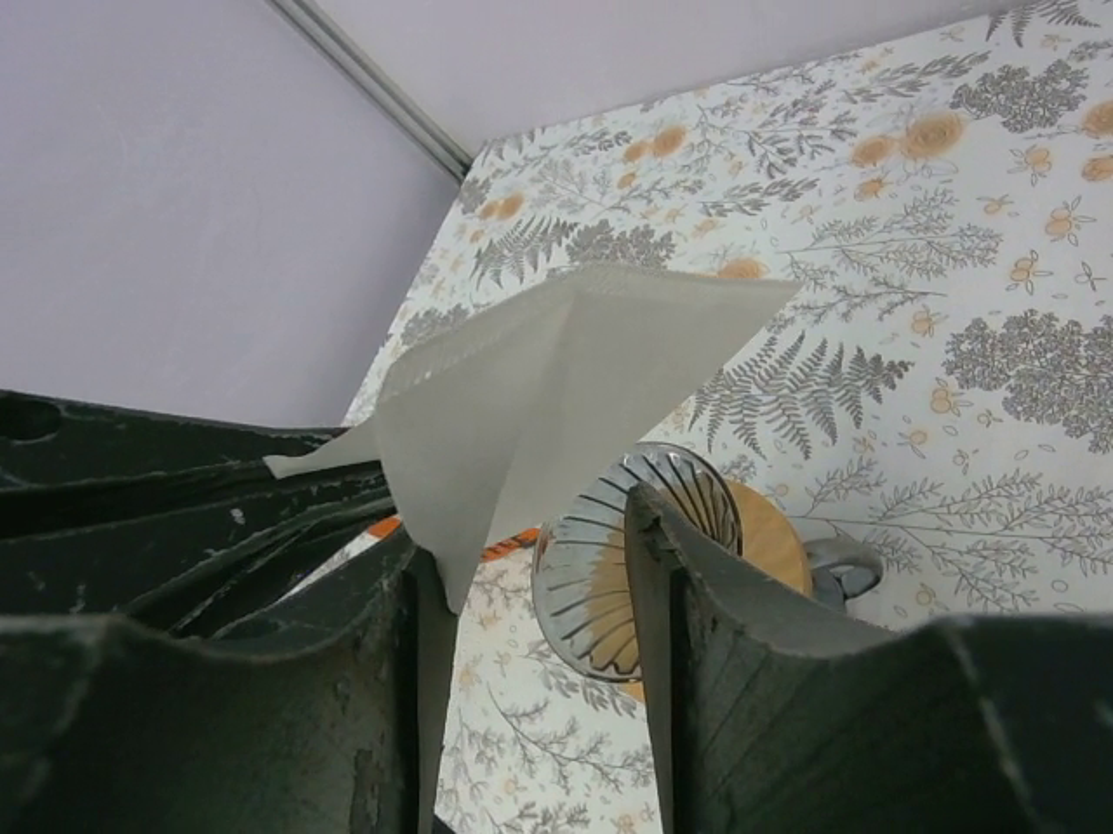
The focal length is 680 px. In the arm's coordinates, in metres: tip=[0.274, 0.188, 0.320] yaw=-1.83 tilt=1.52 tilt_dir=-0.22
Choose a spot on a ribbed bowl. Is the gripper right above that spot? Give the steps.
Ribbed bowl: pixel (581, 591)
Spot straight below the gripper: (902, 724)
Gap right in the image ≈ -0.101 m
Gap up in the image ≈ 0.054 m
Image right, in the arm's axes = (cos(yaw), sin(yaw)) = (cos(-1.83), sin(-1.83)) = (-0.256, -0.967)
Image up, in the arm's axes = (-sin(yaw), cos(yaw)) = (0.967, -0.256)
Move = gap right × image right + gap up × image up = -0.101 × (-0.256, -0.967) + 0.054 × (0.967, -0.256) = (0.078, 0.084) m
Goal = tip + move = (0.274, 0.188) + (0.078, 0.084) = (0.352, 0.272) m
Distance to move = √(0.078² + 0.084²) = 0.115 m
Lined up (within 0.02 m)? 0.115 ≥ 0.02, so no
